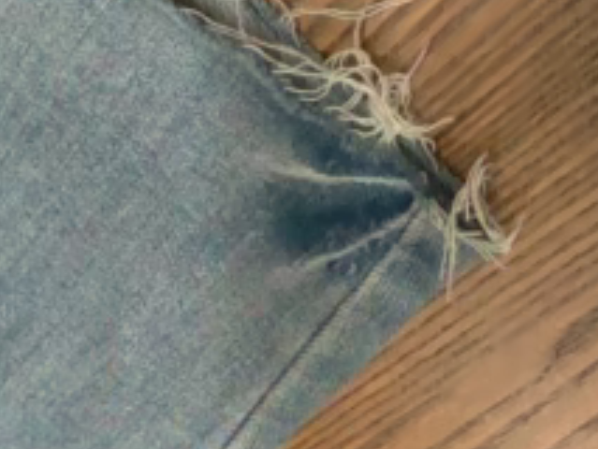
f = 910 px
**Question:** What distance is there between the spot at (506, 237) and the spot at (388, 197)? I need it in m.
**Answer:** Roughly 0.025 meters in a straight line.

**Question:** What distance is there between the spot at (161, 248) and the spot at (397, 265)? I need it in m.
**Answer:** Roughly 0.054 meters in a straight line.

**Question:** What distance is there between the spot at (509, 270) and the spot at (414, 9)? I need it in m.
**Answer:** Roughly 0.058 meters in a straight line.

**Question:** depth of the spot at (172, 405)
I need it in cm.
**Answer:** Depth: 22.7 centimeters.

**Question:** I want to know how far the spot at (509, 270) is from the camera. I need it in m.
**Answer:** Maybe 0.198 meters.

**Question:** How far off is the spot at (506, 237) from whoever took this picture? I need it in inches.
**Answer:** Depth: 7.7 inches.

